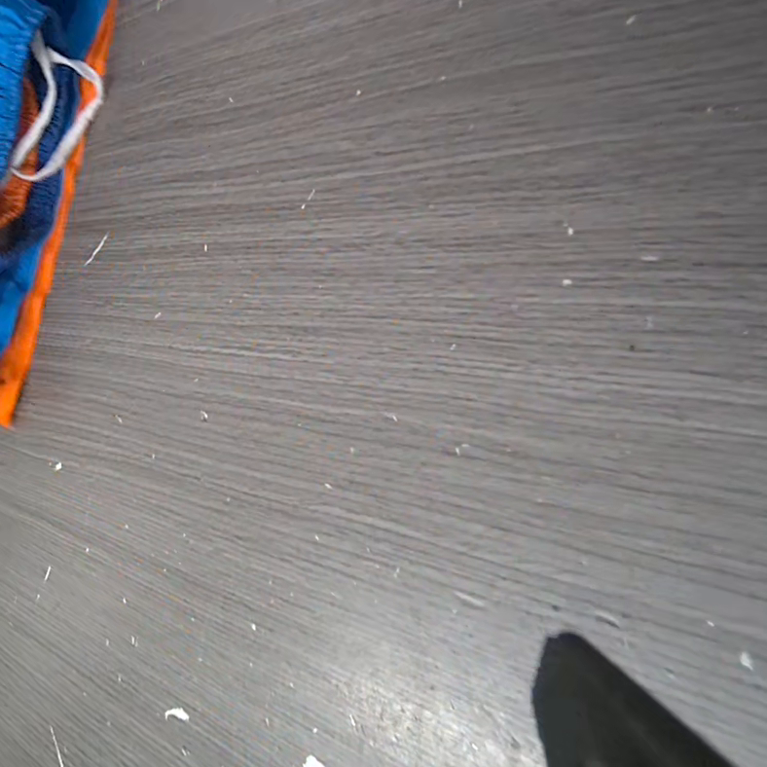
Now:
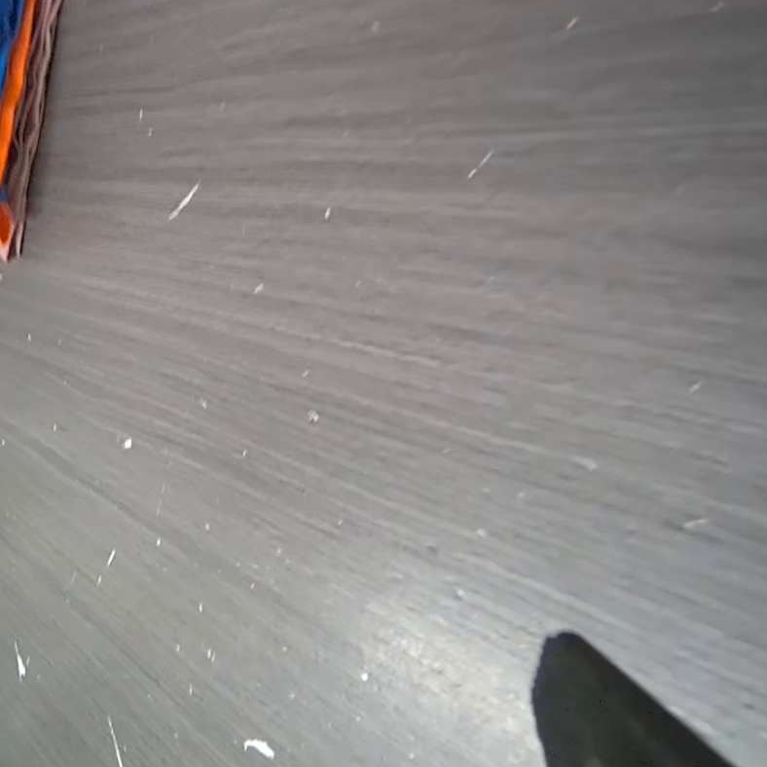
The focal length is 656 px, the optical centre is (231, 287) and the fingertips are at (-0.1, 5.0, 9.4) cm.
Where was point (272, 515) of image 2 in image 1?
[177, 505]
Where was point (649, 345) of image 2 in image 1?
[423, 320]
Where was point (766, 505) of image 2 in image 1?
[501, 425]
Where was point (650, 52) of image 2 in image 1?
[407, 110]
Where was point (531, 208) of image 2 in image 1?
[343, 229]
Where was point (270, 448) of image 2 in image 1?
[173, 448]
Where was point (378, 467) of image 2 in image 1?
[253, 448]
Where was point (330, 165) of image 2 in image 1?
[205, 210]
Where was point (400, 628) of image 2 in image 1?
[276, 578]
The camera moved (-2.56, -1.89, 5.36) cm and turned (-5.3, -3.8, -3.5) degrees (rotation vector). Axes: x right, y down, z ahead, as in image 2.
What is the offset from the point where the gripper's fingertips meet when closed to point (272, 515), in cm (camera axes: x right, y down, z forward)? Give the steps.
Match in image 1: (177, 505)
Lens distortion: small
With the camera's turn undone = (177, 505) rotated by (5.3, 3.8, 3.5) degrees = (210, 437)
Shift in y = 437 - 515 = -78 px
Pixels from centre = 437 - 287 = 150 px
Depth = (focal length * move down - pixels from centre * move ahead) / shift = (656 * (-1.89) - 150 * 5.36) / (-78) = (-1239.84 - 804) / (-78) = -2043.84 / (-78) = 26.2 cm
Right of the camera ≈ 1.6 cm
Down from the camera ≈ 8.5 cm
Offset = (right, down, depth) - fingertips = (1.6, 8.5, 26.2) - (-0.1, 5.0, 9.4) = (1.7, 3.5, 16.8) cm
Between the fingers? no
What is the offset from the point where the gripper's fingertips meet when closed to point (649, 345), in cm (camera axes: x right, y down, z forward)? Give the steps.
Match in image 1: (423, 320)
Lens distortion: small
With the camera's turn undone = (423, 320) rotated by (5.3, 3.8, 3.5) degrees = (470, 273)
Shift in x = 470 - 649 = -179 px
Pixels from centre = 470 - 231 = 239 px
Depth = (focal length * move right - pixels from centre * move ahead) / shift = (656 * (-2.56) - 239 * 5.36) / (-179) = (-1679.36 - 1281.04) / (-179) = -2960.4 / (-179) = 16.5 cm
Right of the camera = (x - centre x) * depth / focal length = (649 - 231) * 16.5 / 656 = 10.5 cm
Down from the camera = (y - centre y) * depth / focal length = (345 - 287) * 16.5 / 656 = 1.5 cm
Offset = (right, down, depth) - fingertips = (10.5, 1.5, 16.5) - (-0.1, 5.0, 9.4) = (10.6, -3.5, 7.1) cm
Between the fingers? no
